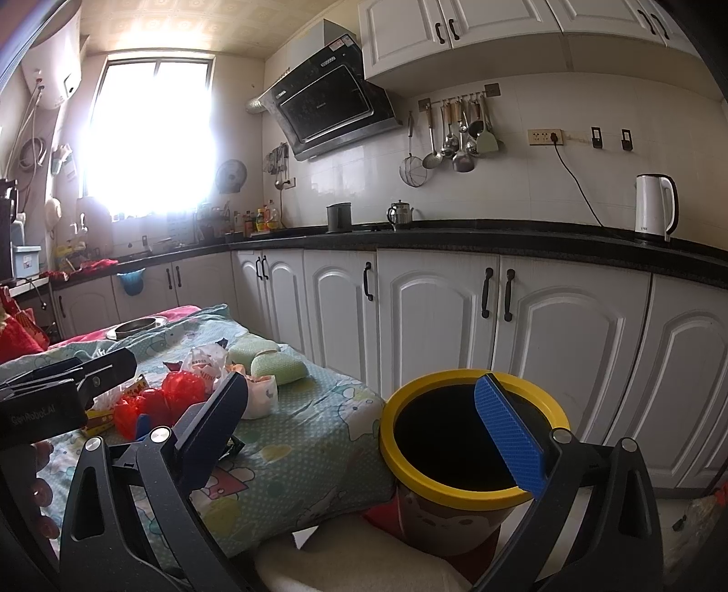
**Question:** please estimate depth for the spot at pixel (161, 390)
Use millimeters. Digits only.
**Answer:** 253

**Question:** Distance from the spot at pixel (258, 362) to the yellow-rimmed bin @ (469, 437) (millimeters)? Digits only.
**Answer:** 391

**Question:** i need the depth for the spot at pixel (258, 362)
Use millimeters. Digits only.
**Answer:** 364

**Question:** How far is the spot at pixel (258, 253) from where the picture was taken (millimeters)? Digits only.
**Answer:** 1440

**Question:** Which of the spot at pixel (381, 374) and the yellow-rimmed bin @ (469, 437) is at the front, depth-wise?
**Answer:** yellow-rimmed bin @ (469, 437)

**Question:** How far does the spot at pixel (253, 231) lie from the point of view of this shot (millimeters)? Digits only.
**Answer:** 2171

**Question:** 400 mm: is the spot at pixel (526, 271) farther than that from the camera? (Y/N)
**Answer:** Y.

